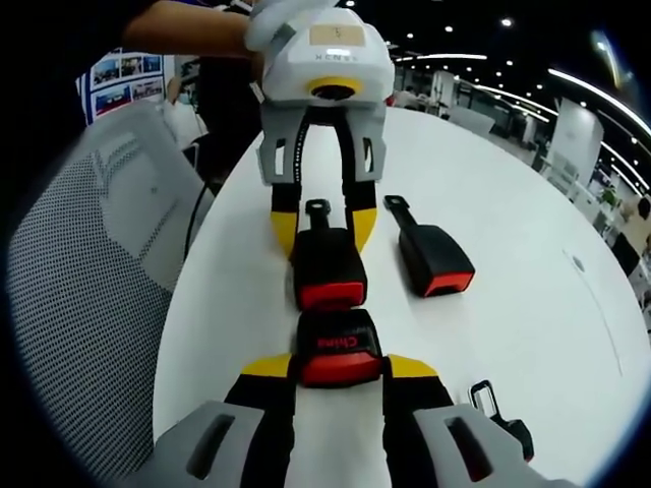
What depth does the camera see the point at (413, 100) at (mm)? About 3320 mm from the camera.
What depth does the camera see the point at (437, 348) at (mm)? About 141 mm from the camera.
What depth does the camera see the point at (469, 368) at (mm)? About 126 mm from the camera.
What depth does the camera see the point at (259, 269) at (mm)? About 190 mm from the camera.
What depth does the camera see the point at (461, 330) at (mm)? About 150 mm from the camera.
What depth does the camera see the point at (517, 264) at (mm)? About 206 mm from the camera.
